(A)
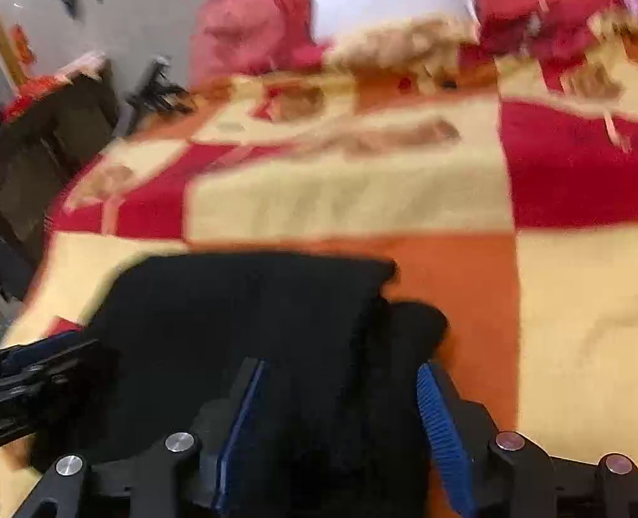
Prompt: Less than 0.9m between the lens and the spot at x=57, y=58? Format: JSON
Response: {"value": false}

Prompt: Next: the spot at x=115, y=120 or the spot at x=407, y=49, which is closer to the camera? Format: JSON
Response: {"value": "spot at x=407, y=49"}

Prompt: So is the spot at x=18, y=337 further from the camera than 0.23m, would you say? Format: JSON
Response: {"value": true}

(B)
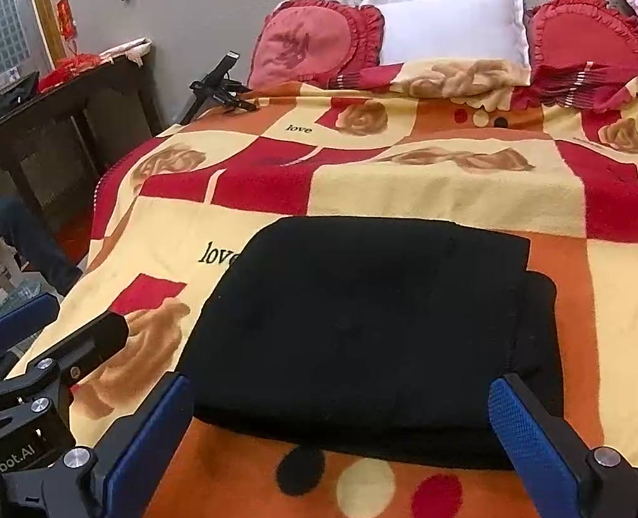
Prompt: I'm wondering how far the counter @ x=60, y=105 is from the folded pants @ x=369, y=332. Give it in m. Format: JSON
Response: {"value_m": 1.759}

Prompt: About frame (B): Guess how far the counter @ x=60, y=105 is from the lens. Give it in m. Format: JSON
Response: {"value_m": 1.321}

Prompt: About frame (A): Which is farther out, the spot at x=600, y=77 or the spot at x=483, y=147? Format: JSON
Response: {"value": "spot at x=600, y=77"}

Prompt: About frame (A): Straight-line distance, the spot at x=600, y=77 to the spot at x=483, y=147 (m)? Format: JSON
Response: {"value_m": 0.469}

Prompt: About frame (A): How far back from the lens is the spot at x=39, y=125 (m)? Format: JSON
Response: {"value_m": 1.332}

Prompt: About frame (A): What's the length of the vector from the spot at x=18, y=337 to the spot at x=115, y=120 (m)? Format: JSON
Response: {"value_m": 1.736}

